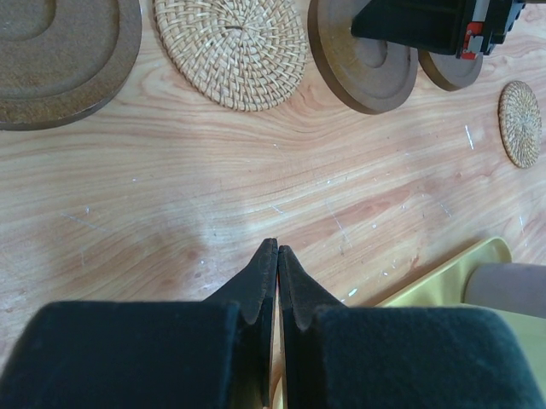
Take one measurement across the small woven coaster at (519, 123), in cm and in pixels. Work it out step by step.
Physical span ≈ 10.9 cm
Edge pixels: (517, 80), (523, 168)
Span in the image = √((523 - 517)² + (168 - 80)²) = 88 px
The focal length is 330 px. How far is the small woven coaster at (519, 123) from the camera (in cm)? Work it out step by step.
Distance = focal length × physical span / span in the image = 330 × 10.9 / 88 = 40.9 cm
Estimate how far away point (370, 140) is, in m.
0.26
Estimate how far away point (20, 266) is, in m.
0.14
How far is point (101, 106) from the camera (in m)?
0.16
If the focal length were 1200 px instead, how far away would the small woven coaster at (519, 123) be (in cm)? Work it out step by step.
Distance = focal length × physical span / span in the image = 1200 × 10.9 / 88 = 148.6 cm
